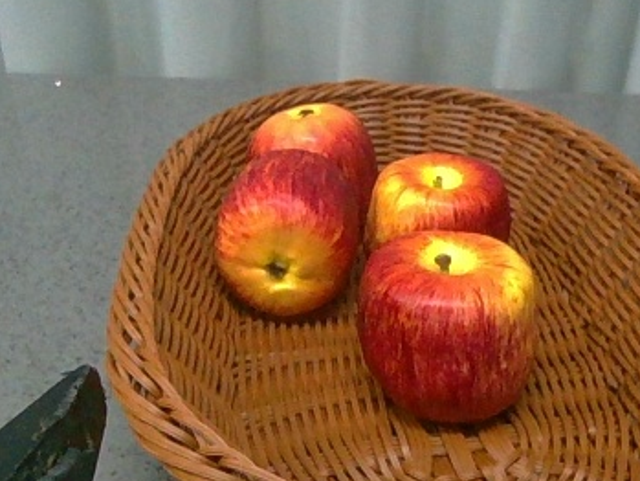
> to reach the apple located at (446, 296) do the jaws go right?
yes
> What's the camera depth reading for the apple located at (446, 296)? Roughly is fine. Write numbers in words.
twenty-six centimetres
